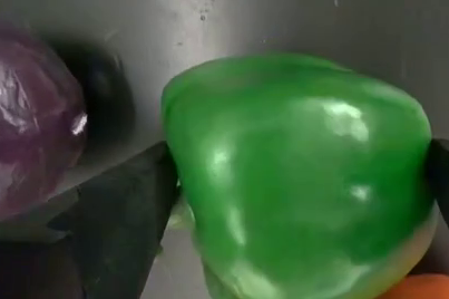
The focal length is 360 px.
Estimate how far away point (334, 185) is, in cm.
8.8
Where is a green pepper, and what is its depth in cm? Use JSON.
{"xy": [298, 137], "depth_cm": 8.5}
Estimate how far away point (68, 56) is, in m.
0.145
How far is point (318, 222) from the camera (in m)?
0.088
